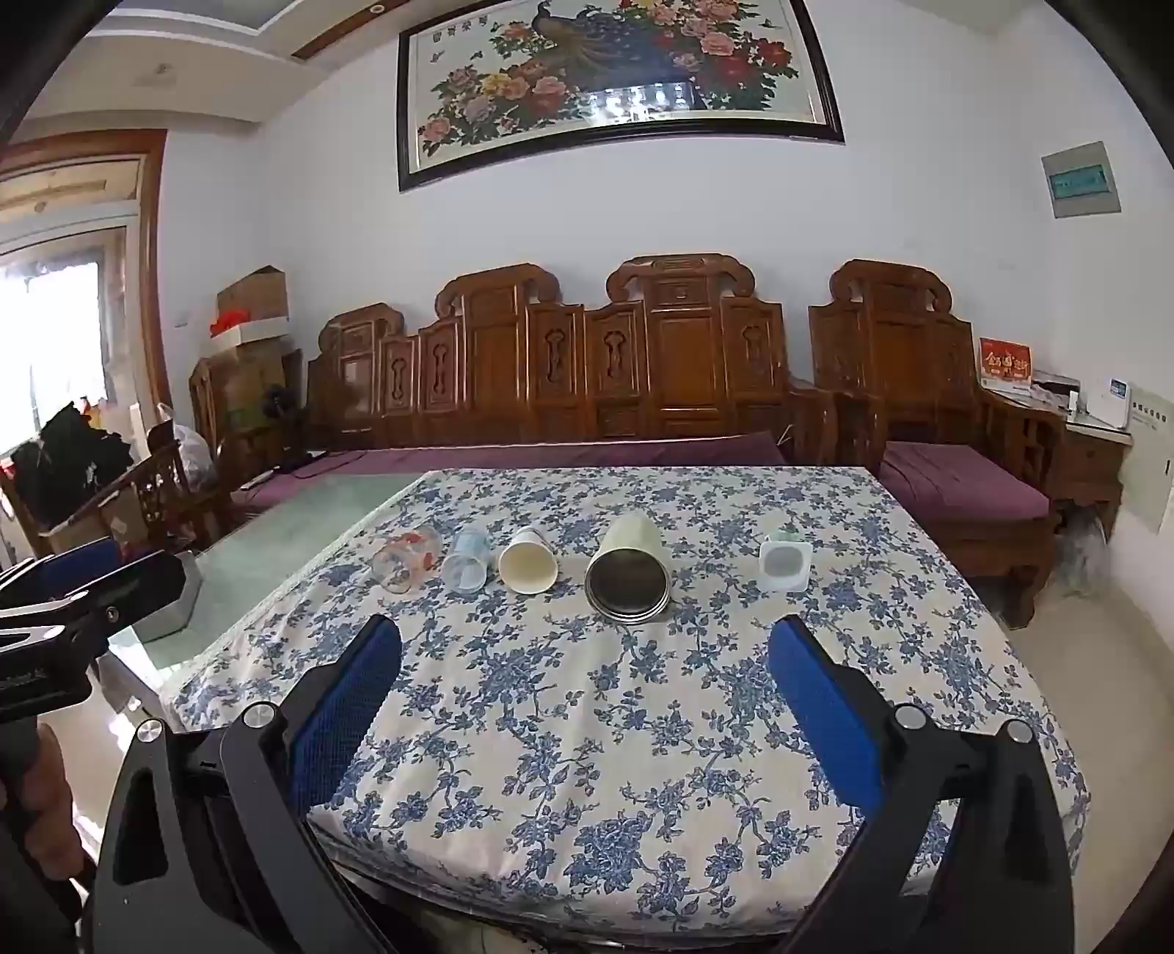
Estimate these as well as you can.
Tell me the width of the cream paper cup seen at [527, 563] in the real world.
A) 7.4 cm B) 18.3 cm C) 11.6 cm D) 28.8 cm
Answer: A) 7.4 cm
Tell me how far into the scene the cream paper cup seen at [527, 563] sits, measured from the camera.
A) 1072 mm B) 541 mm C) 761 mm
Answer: B) 541 mm
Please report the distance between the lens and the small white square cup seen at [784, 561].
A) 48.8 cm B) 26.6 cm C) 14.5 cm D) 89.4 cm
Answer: A) 48.8 cm
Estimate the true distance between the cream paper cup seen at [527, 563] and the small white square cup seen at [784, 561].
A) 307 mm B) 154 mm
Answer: A) 307 mm
